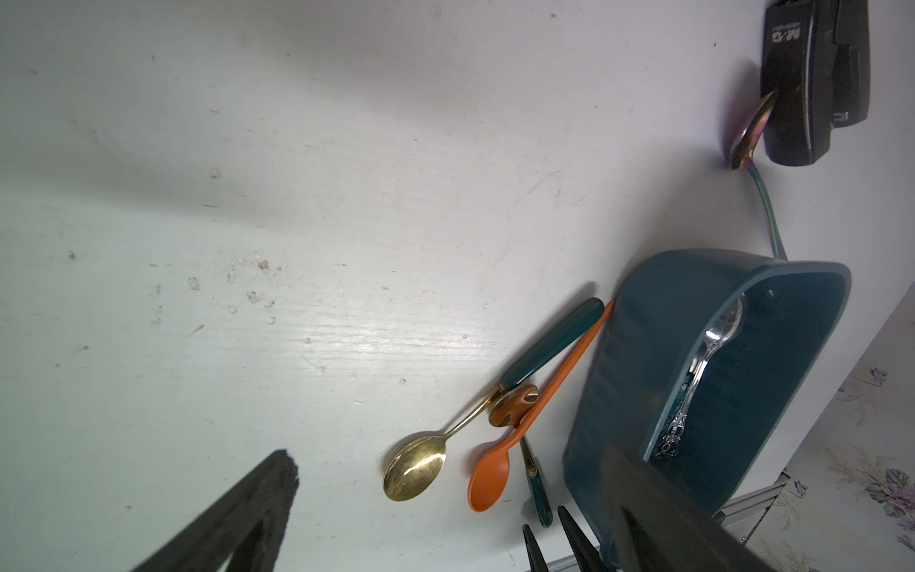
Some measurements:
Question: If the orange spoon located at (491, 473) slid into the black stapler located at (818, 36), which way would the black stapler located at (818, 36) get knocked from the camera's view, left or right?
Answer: right

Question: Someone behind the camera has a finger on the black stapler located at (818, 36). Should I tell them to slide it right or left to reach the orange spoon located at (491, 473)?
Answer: left

